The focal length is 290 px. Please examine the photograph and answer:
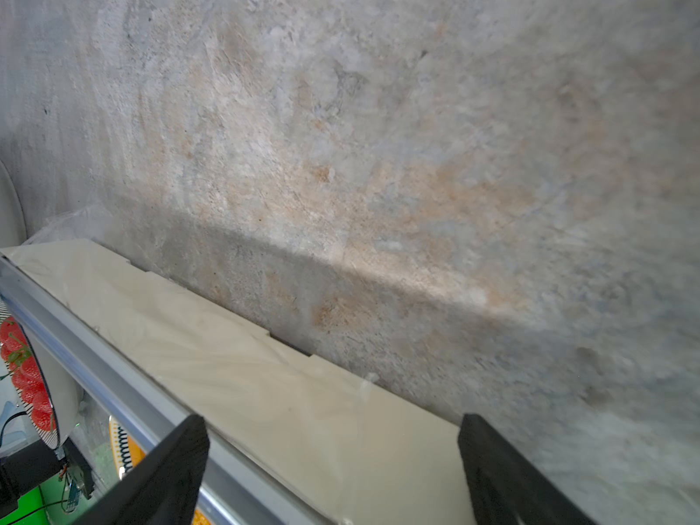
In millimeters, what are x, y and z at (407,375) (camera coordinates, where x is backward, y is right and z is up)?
(-131, 25, -46)

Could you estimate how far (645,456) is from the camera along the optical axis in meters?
0.096

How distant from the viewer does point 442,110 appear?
10.1 centimetres

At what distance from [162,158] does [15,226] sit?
0.313m

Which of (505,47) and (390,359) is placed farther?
(390,359)

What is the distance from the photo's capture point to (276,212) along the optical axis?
147 millimetres

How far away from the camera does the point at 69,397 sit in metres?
0.334

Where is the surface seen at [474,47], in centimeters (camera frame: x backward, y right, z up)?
(-9.3, 3.9, 6.3)

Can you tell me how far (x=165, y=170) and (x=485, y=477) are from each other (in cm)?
21.6

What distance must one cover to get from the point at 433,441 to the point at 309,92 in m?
0.136

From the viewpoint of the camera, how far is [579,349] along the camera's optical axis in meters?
0.098

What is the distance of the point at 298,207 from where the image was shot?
14.0 cm

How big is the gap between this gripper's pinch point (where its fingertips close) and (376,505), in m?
0.021

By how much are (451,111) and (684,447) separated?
11.8cm

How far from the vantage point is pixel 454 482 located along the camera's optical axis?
9.2cm

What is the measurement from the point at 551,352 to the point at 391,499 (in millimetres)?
68

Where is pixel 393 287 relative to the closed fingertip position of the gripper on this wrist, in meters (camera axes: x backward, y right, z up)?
(-0.030, 0.021, 0.041)

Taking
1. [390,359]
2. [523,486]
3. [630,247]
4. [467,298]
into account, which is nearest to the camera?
[523,486]

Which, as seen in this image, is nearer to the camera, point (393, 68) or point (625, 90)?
point (625, 90)

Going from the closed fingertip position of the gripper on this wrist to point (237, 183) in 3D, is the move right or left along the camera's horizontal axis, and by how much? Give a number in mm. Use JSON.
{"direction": "left", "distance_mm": 57}

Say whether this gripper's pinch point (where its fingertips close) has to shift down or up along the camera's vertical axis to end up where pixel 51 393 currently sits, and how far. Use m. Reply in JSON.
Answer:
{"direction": "down", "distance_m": 0.085}

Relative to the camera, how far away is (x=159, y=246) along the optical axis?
20.6 cm

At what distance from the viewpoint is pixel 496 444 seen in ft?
0.257

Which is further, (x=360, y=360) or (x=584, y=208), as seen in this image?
(x=360, y=360)

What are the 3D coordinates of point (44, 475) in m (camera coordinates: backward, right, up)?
(-0.458, -0.499, -0.325)

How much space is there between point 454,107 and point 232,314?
5.99 inches

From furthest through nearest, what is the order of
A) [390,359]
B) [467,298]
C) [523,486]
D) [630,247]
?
[390,359]
[467,298]
[630,247]
[523,486]
